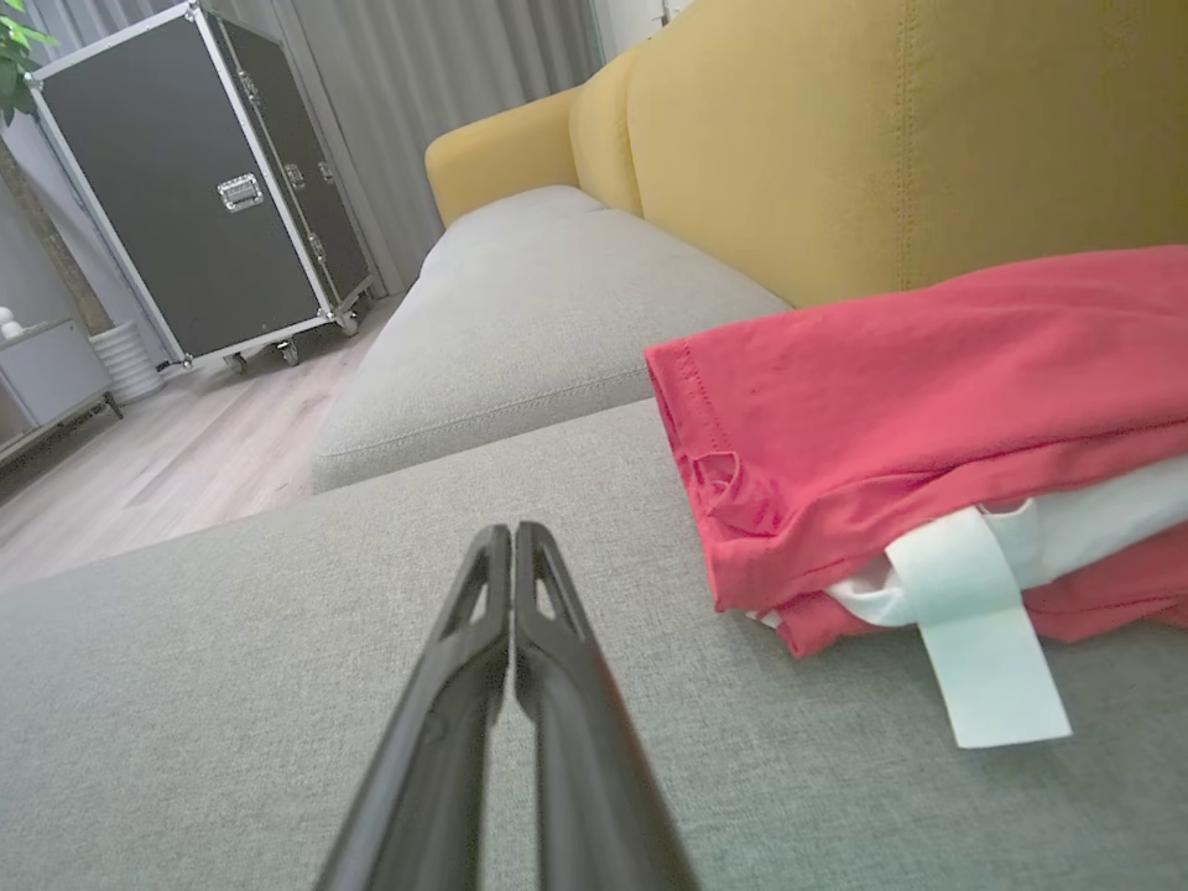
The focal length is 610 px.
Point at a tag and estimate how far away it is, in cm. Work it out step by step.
Position in the image: (947, 558)
Edges: (934, 521), (1017, 743)
Apparent size = √((1017 − 934)² + (743 − 521)²) = 237 px
True size ≈ 5.9 cm
Depth = focal length × true size / apparent size = 610 × 5.9 / 237 = 15.2 cm
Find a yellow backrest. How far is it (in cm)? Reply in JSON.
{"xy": [892, 144], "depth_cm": 46.8}
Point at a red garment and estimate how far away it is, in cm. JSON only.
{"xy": [876, 412], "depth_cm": 21.4}
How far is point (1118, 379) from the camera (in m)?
0.170
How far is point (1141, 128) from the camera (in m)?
0.428
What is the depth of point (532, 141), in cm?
243.9
